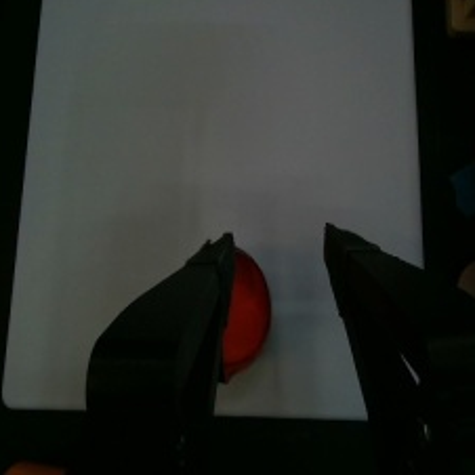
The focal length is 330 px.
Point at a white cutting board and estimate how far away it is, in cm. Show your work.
Pixel: (225, 85)
Edge pixels: (26, 165), (416, 180)
Apparent size = √((416 − 26)² + (180 − 165)²) = 390 px
Actual size ≈ 27.4 cm
Depth = focal length × actual size / apparent size = 330 × 27.4 / 390 = 23.2 cm
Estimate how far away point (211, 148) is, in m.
0.231
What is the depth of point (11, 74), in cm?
23.8
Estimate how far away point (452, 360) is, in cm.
7.0
